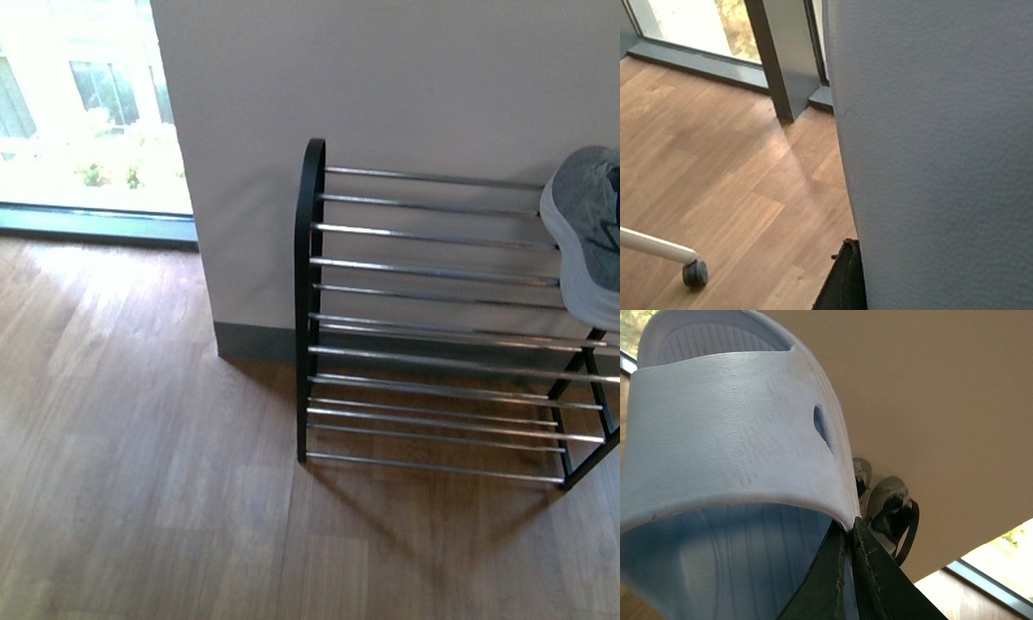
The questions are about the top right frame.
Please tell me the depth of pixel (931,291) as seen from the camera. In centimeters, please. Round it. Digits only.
7
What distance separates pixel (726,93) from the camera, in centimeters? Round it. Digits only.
144
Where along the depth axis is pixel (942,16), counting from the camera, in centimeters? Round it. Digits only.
7
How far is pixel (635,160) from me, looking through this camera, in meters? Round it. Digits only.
1.28
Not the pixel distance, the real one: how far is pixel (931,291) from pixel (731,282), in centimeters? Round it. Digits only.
93
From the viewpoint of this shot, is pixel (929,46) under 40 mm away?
no
